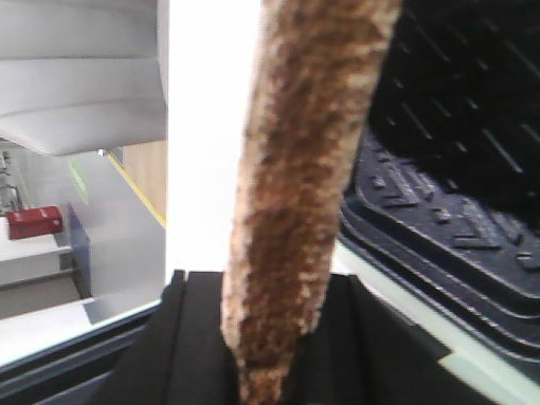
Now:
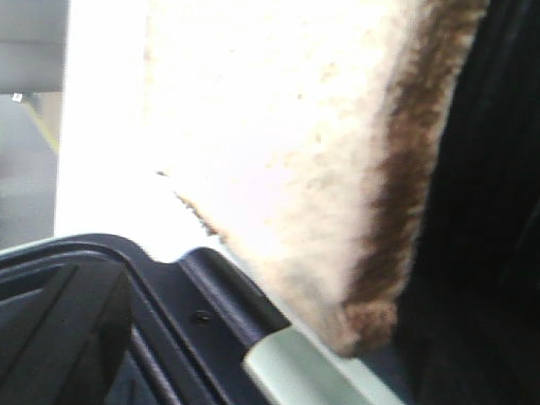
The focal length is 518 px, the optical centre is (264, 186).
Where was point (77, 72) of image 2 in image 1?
[182, 125]
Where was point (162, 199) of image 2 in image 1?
hidden
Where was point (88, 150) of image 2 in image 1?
[198, 196]
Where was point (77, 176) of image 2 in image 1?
[188, 220]
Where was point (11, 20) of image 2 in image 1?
[99, 82]
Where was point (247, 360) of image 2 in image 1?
hidden
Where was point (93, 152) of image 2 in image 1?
[203, 197]
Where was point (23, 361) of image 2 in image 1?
on the gripper
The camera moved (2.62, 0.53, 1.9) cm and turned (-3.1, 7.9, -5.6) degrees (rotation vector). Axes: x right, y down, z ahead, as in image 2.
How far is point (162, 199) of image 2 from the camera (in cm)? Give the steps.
In image 1: hidden, so can't triangulate
Depth by eye ≈ 35.3 cm
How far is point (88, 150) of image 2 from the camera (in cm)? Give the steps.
In image 1: (198, 196)
Lens distortion: small
With the camera's turn undone = (198, 196) rotated by (3.1, -7.9, 5.6) degrees = (124, 158)
Disparity in x = 124 - 88 = 36 px
Pixels from centre = 124 - 264 = -140 px
Depth = (focal length × move right - pixels from centre × move ahead) / disparity = (518 × 2.62 - (-140) × 1.9) / 36 = (1357.16 - (-266)) / 36 = 1623.16 / 36 = 45.1 cm
